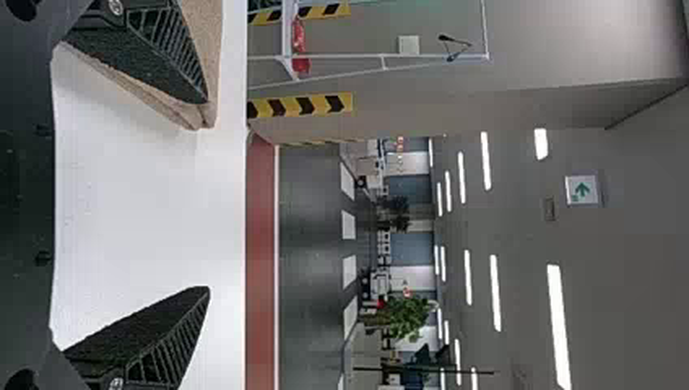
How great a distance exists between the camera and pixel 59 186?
0.839ft

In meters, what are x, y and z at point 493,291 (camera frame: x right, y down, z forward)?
(2.519, 1.726, 6.173)

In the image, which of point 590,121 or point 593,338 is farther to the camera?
point 593,338

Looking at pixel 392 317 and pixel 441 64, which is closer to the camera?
pixel 441 64

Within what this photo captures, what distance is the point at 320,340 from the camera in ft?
15.20

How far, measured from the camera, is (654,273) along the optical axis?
226.7cm

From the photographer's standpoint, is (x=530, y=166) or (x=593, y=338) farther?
(x=530, y=166)

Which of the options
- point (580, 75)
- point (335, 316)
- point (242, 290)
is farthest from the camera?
point (335, 316)

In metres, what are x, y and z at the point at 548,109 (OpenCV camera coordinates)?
(1.319, -0.557, 2.327)

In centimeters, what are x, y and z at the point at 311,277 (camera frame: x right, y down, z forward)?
(-47.4, 102.6, 433.2)

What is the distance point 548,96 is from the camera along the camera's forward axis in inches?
84.12

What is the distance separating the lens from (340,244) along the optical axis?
638.6 centimetres

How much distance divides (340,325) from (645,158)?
4.98 meters

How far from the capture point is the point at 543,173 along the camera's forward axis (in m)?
3.93

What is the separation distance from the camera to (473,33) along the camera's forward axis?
2.13 m

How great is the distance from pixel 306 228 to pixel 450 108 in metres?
2.44

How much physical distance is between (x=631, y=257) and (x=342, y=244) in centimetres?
459.2

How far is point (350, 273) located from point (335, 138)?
16.525ft

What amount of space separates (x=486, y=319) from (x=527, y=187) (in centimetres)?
343.4

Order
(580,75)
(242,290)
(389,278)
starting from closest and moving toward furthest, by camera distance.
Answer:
1. (242,290)
2. (580,75)
3. (389,278)

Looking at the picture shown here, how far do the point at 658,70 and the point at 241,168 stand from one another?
2.42m

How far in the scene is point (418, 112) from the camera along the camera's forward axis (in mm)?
2339

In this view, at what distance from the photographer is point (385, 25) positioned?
222.0 centimetres
